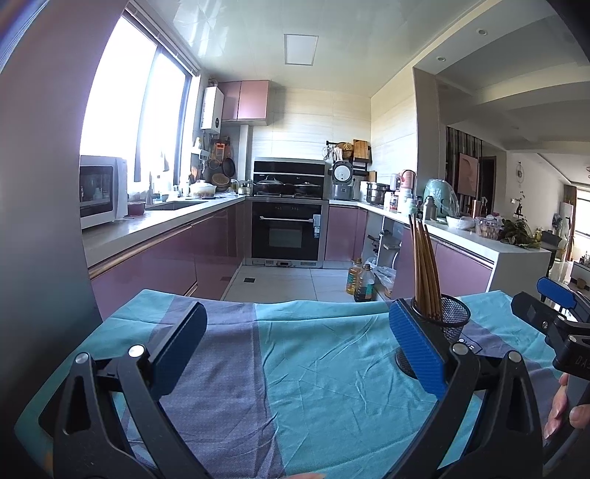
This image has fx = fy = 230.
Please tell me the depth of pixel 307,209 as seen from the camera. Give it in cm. That's 247.7 cm.
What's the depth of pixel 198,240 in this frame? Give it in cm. 116.0 cm, roughly.
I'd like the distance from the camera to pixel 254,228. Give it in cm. About 250.3 cm from the camera.
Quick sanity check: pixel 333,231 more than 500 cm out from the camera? Nope.
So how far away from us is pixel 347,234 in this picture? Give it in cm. Roughly 255.7 cm.
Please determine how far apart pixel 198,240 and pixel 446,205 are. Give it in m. Best guess: 1.777 m.
